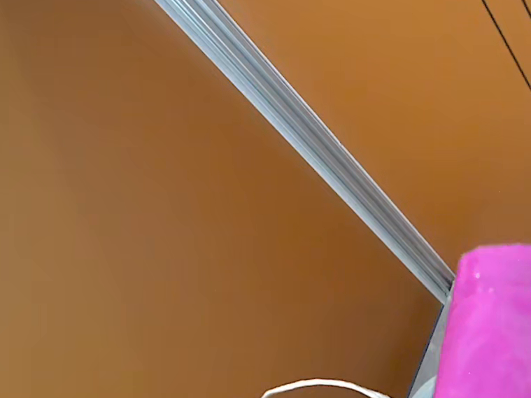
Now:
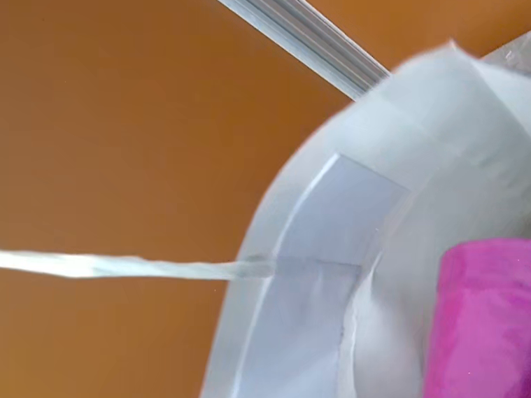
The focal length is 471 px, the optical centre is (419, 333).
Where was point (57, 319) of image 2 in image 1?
[189, 389]
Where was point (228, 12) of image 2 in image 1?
[346, 207]
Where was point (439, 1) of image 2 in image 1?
[488, 233]
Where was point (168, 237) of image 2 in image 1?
[271, 347]
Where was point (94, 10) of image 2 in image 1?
[268, 197]
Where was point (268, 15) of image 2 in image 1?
[371, 213]
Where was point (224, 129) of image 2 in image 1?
[324, 281]
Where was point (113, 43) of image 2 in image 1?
[274, 218]
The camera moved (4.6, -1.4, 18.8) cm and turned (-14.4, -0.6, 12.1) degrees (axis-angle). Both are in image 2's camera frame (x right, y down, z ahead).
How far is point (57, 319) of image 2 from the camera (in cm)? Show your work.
In image 1: (189, 389)
Lens distortion: small
Without the rotation = (189, 389) rotated by (14.4, 0.6, -12.1) degrees = (202, 317)
Parallax in x = 202 - 57 = 145 px
Pixels from centre = 202 - 419 = -217 px
Depth = (focal length * move right - pixels from centre * move ahead) / parallax = (471 * 4.6 - (-217) * 18.8) / 145 = (2166.6 - (-4079.6)) / 145 = 6246.2 / 145 = 43.1 cm
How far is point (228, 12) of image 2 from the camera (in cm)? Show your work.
In image 1: (346, 207)
Lens distortion: small, but non-square pixels can throw off triangulation
Estimated depth: about 55.0 cm
